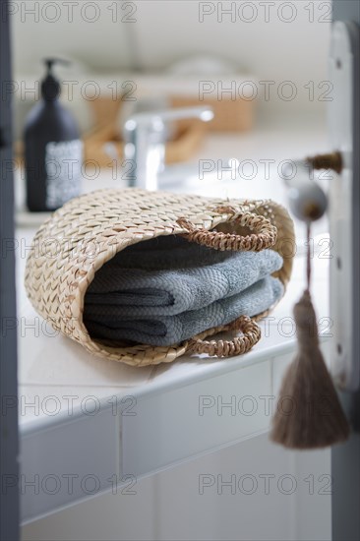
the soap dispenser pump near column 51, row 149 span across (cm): 9
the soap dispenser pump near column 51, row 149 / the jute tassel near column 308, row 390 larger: soap dispenser pump
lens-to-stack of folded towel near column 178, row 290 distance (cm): 149
